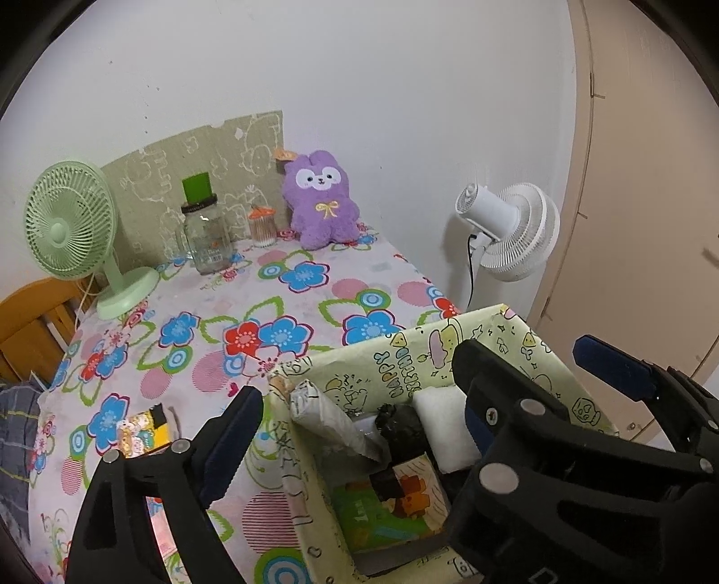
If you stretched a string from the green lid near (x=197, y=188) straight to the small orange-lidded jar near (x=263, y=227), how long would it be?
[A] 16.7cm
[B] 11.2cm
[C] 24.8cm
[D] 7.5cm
[A]
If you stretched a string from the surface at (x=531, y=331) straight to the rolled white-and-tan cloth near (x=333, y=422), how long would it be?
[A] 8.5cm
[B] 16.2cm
[B]
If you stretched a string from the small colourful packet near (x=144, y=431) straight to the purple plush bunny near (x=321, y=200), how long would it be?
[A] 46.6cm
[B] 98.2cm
[A]
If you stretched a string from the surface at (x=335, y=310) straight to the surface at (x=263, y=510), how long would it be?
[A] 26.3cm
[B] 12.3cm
[A]
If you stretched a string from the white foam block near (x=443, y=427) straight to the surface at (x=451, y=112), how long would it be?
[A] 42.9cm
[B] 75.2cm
[B]
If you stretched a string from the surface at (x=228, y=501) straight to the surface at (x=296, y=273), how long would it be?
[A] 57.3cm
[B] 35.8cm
[B]
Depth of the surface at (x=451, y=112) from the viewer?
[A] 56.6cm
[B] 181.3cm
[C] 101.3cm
[A]
